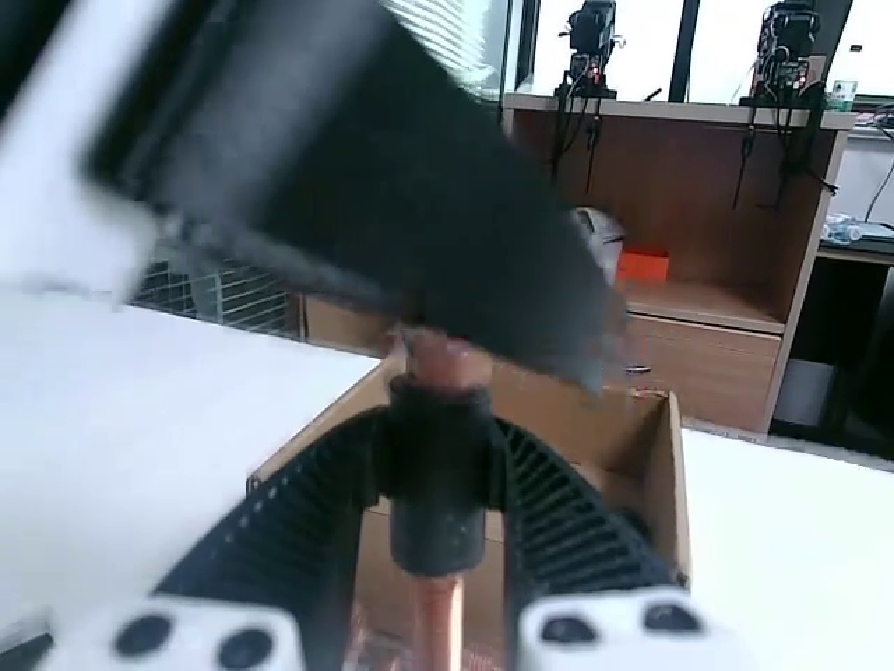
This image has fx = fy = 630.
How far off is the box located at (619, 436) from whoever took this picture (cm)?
31.4 cm
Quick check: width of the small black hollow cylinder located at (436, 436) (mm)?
20 mm
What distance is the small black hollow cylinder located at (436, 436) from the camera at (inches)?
4.6 in
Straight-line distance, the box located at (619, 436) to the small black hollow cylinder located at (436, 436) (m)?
0.218 m
